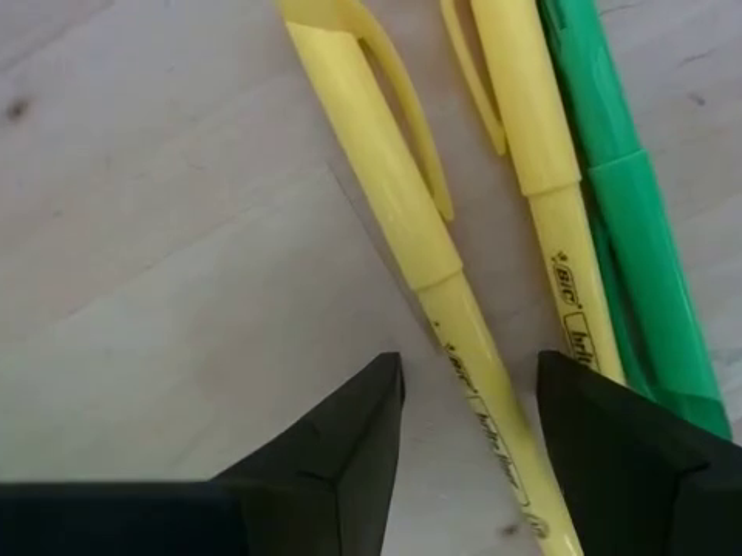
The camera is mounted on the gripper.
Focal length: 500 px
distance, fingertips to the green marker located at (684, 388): 0.04 m
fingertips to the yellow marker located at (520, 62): right 0.01 m, then up 0.06 m, then back 0.01 m
